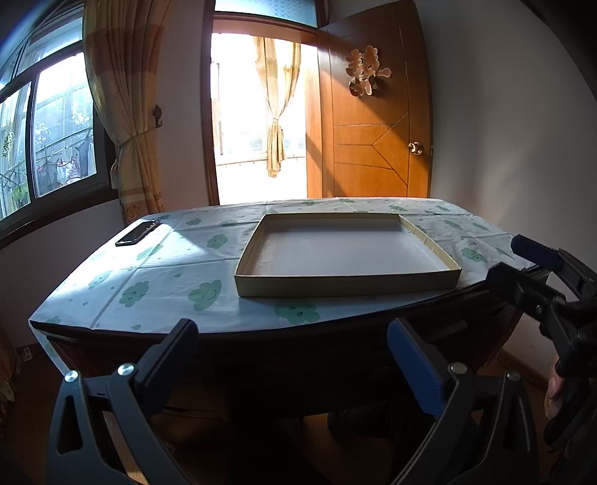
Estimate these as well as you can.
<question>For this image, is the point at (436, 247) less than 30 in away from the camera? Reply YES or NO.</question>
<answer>YES</answer>
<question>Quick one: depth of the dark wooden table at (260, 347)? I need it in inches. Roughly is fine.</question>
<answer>It's 8 in away.</answer>
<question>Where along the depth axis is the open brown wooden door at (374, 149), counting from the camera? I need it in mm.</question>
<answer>1069 mm.</answer>
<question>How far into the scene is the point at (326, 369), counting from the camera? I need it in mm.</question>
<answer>232 mm or so.</answer>
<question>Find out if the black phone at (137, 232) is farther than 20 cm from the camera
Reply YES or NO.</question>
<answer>YES</answer>
